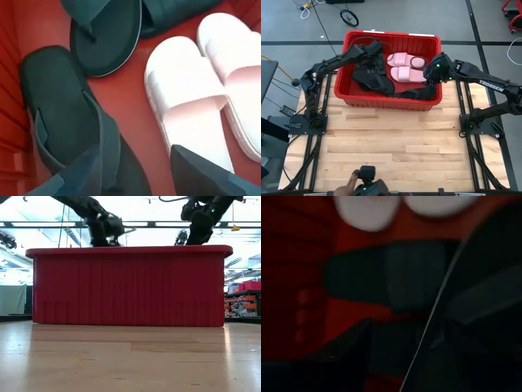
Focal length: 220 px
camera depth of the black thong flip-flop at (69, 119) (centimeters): 29.7
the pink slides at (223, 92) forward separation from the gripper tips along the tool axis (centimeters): 19.0
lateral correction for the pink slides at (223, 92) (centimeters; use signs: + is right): 12.8
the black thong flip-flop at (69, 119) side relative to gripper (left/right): left
